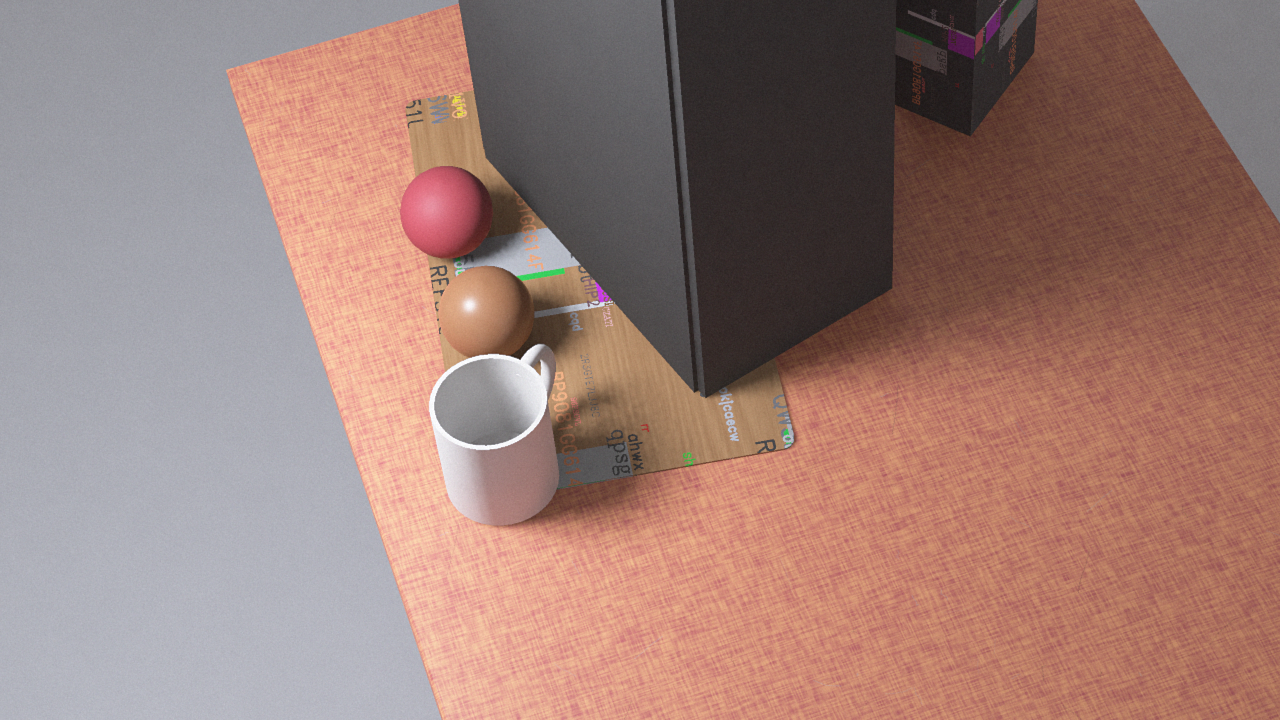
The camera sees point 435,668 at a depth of 5.6 feet.
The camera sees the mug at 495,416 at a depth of 5.9 feet.
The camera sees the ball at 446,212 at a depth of 6.1 feet.
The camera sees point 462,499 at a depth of 5.8 feet.
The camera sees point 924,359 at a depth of 6.0 feet.
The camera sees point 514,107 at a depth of 6.1 feet.
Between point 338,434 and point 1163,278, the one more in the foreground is point 1163,278.
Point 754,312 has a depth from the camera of 5.9 feet.
